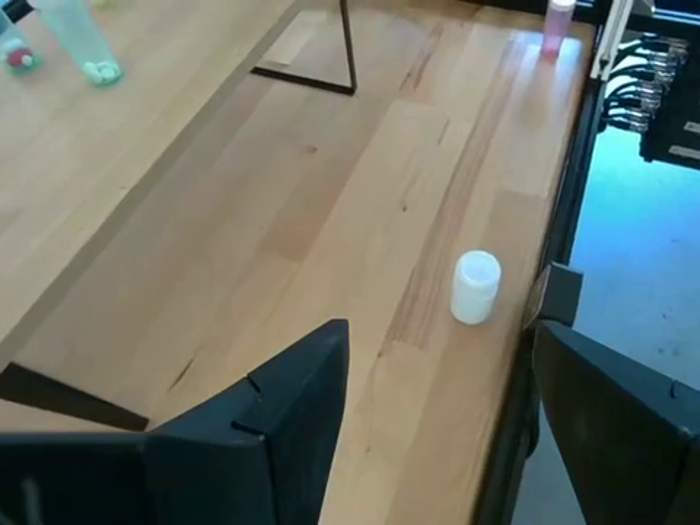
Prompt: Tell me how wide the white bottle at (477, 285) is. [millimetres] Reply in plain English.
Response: The real-world width of the white bottle at (477, 285) is close to 34 millimetres.

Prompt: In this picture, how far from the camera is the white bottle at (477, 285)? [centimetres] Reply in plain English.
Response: The white bottle at (477, 285) appears at a camera distance of 32.7 centimetres.

